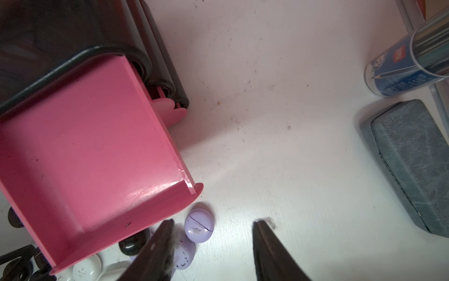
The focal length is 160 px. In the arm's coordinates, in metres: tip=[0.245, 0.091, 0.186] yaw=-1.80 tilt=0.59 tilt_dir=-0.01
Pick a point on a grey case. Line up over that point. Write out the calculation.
Grey case: pixel (401, 148)
Going straight down, the gripper lands at: (233, 184)
Offset right in the picture ~ 0.234 m
Offset up in the picture ~ 0.056 m
Picture right, in the arm's axes = (cos(yaw), sin(yaw)) = (cos(-1.80), sin(-1.80)) = (-0.227, -0.974)
Picture up, in the arm's axes = (-sin(yaw), cos(yaw)) = (0.974, -0.227)
Move = offset right * picture right + offset up * picture up = 0.234 * (-0.227, -0.974) + 0.056 * (0.974, -0.227) = (0.001, -0.241) m
Goal = tip + move = (0.245, 0.091) + (0.001, -0.241) = (0.246, -0.150) m
Distance to move = sqrt(0.001**2 + (-0.241)**2) = 0.241 m
Lined up already (within 0.02 m)? 0.241 >= 0.02, so no
